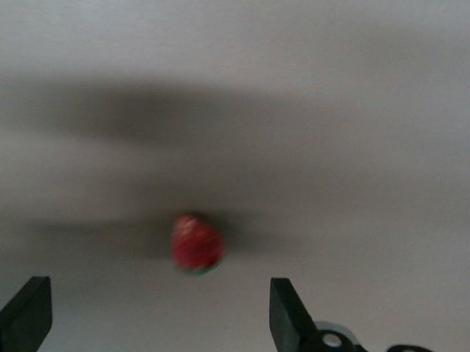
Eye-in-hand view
the strawberry @ (x=197, y=247) lateral side: Right
estimated depth of the strawberry @ (x=197, y=247): 22.2 centimeters
